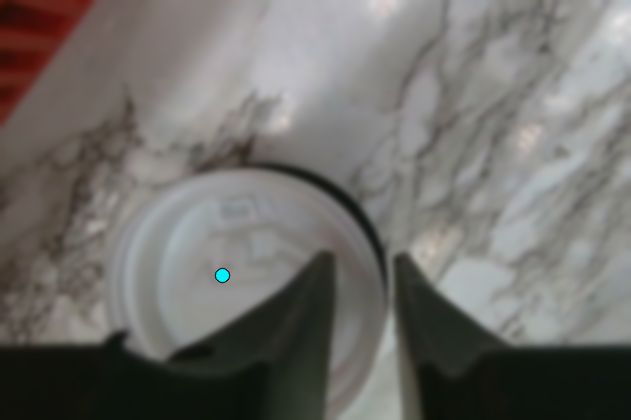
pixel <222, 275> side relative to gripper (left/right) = Left
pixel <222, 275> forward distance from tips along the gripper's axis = 0.018m
